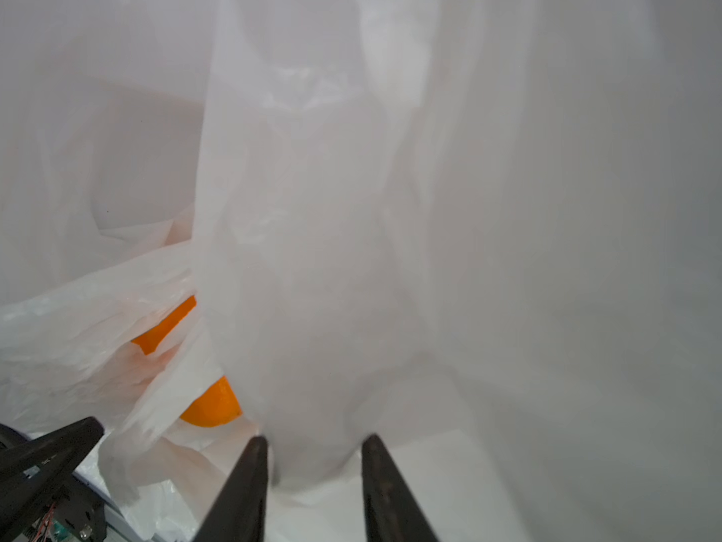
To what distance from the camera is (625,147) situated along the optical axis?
12.2 cm

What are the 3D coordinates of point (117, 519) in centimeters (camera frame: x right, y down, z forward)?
(-23.6, 22.5, 29.7)

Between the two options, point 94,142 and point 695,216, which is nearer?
point 695,216

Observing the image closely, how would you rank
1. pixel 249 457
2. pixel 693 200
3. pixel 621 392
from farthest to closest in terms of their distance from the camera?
pixel 621 392, pixel 693 200, pixel 249 457

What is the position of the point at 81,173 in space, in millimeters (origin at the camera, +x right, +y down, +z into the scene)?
(-184, -60, 195)

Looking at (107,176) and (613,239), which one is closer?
(613,239)

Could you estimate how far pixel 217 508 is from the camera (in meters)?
0.07

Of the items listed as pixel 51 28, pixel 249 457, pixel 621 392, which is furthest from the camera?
pixel 51 28

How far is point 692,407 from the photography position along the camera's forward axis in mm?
138

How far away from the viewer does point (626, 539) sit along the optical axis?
0.515 feet

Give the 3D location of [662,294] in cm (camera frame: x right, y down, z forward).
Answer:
(9.9, 0.7, 13.0)

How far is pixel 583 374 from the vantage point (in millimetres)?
143

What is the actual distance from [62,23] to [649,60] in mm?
275

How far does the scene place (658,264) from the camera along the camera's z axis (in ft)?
0.42

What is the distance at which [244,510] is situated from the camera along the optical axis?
0.218 ft

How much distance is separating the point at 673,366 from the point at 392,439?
0.11 m

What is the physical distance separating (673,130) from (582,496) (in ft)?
0.44

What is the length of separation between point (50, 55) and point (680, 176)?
309 millimetres

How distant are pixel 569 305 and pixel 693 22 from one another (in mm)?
85

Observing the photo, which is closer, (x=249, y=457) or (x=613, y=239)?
(x=249, y=457)

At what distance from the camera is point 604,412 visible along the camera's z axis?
14.5 cm

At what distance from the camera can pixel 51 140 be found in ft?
0.64

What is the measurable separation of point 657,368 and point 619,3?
0.11 meters
